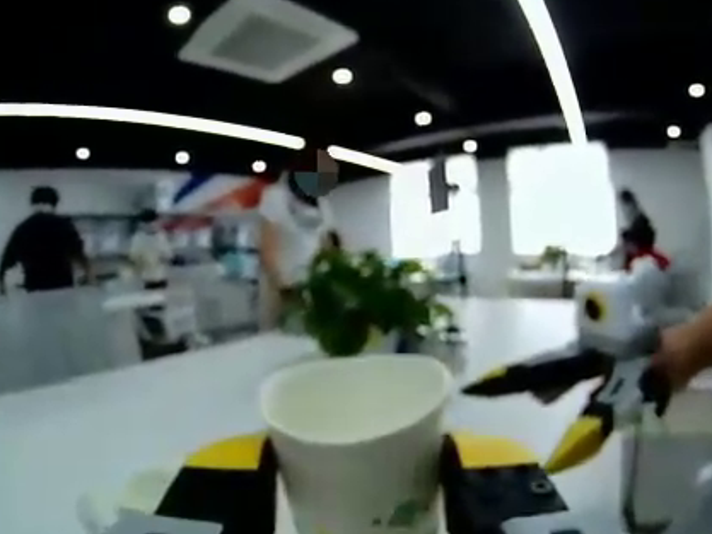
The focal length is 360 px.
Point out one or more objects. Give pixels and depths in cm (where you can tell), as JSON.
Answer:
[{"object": "potted green plant", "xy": [359, 301], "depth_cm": 74.3}, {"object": "white paper cup", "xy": [356, 471], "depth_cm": 7.9}, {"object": "white table", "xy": [5, 493]}]

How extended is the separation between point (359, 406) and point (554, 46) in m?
3.04

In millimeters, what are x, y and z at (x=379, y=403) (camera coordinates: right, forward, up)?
(7, 98, -38)

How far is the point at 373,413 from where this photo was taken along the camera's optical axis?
0.09 metres

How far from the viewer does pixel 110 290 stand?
4093 millimetres

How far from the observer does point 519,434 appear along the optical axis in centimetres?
51.1

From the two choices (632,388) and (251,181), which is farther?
(251,181)

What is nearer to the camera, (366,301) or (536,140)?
(366,301)

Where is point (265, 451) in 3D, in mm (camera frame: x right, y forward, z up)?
(-26, 93, -53)

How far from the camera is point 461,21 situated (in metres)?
2.46

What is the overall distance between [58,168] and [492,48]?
5.37 meters

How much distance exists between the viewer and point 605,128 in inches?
168.26

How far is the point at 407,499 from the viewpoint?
0.08 metres

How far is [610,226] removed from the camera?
434.8 cm

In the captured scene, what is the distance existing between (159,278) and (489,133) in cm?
482.7

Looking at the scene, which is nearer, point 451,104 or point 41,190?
point 41,190

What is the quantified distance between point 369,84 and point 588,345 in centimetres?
407.1

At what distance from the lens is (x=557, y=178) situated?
4.82m
